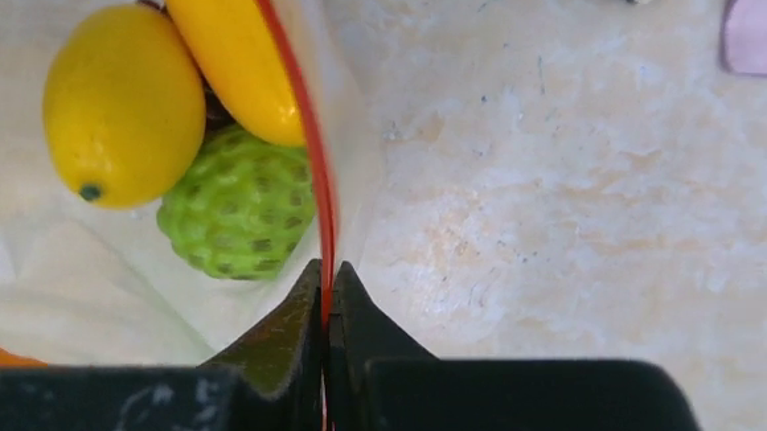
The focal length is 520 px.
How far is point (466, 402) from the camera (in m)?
0.033
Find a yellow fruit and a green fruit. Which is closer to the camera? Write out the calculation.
Yellow fruit: pixel (124, 102), depth ≈ 18.3 cm
Green fruit: pixel (240, 210), depth ≈ 22.2 cm
Comparison: 18.3 < 22.2
Answer: yellow fruit
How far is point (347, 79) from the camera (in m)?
0.319
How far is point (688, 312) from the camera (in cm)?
34.9
